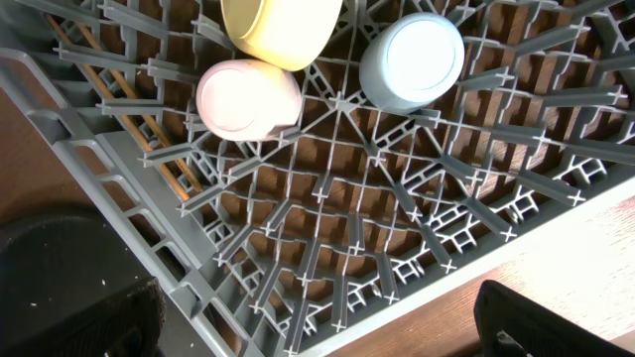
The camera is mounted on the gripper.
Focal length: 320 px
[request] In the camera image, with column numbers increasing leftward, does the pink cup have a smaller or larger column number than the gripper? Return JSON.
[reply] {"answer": "larger"}
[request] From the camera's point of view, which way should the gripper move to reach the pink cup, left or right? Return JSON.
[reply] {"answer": "left"}
